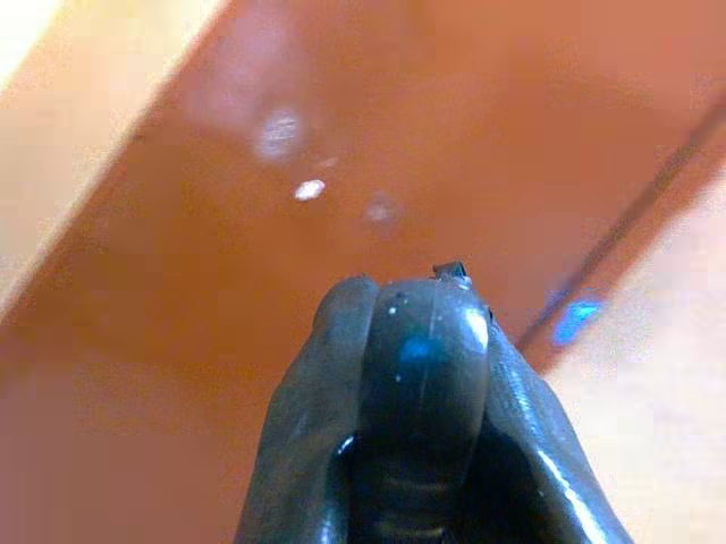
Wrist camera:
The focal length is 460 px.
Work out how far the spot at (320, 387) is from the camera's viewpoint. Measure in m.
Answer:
0.063
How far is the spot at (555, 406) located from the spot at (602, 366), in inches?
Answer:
20.0
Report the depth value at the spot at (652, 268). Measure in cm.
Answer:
52.1
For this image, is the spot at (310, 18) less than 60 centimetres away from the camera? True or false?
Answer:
false
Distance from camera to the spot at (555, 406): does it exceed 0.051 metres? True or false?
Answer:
true
